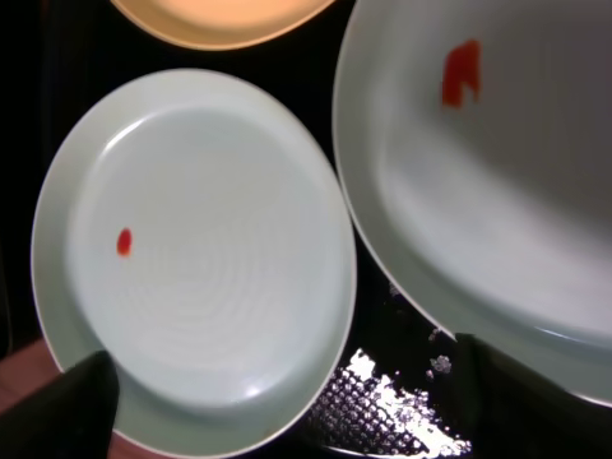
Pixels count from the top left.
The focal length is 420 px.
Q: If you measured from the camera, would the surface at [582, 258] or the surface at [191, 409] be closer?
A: the surface at [582, 258]
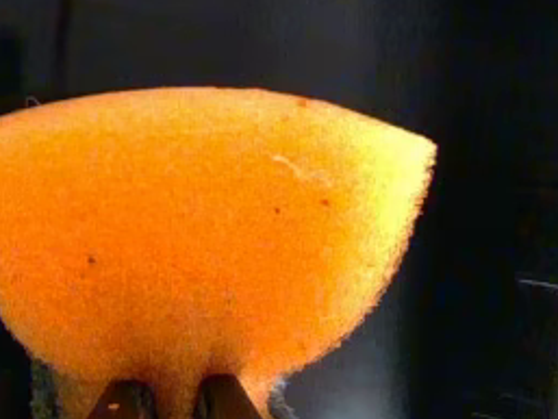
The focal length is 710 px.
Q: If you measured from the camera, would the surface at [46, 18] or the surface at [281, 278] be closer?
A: the surface at [281, 278]
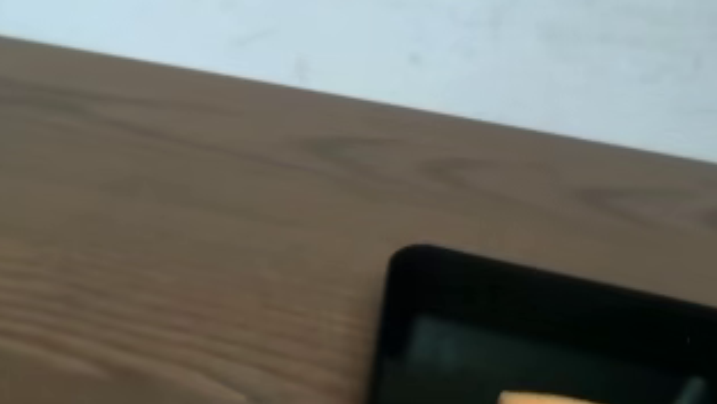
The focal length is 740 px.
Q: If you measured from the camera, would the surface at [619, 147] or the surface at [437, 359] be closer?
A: the surface at [437, 359]
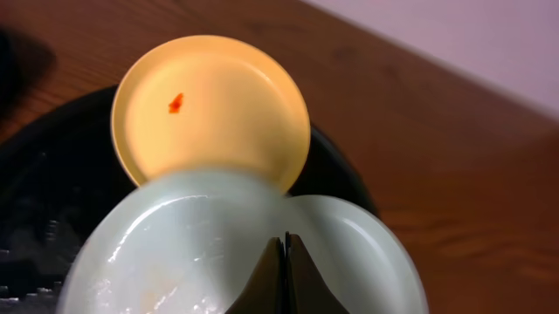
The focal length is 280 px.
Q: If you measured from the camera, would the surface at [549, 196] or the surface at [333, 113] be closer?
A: the surface at [333, 113]
